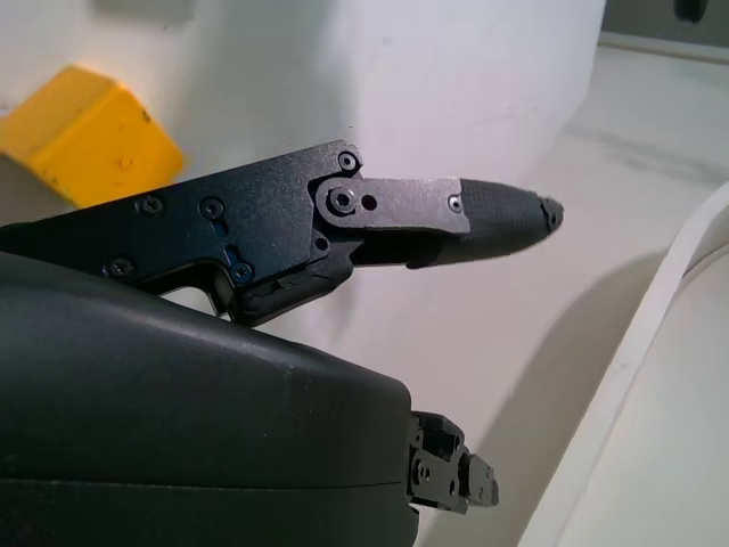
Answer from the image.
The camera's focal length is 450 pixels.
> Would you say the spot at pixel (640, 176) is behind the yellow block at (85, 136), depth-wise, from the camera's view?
Yes.
